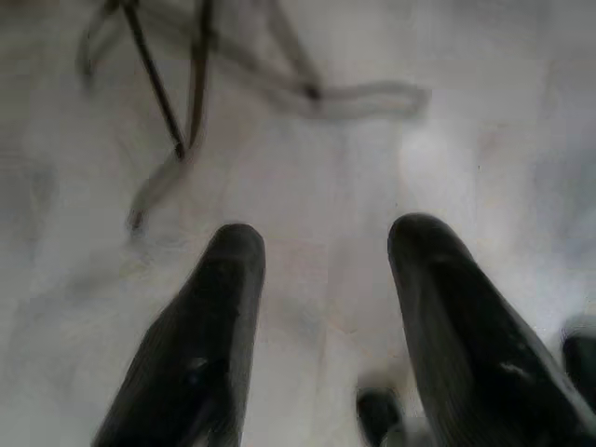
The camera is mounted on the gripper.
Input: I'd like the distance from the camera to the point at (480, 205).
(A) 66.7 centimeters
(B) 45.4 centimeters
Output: A
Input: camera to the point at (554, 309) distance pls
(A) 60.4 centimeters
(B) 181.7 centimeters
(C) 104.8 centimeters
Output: A
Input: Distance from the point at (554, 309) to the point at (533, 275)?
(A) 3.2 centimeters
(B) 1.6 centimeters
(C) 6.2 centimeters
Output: C
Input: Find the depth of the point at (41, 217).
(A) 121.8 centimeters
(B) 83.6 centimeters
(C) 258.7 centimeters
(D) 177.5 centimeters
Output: B
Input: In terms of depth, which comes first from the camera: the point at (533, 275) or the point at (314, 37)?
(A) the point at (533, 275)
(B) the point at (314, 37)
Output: A
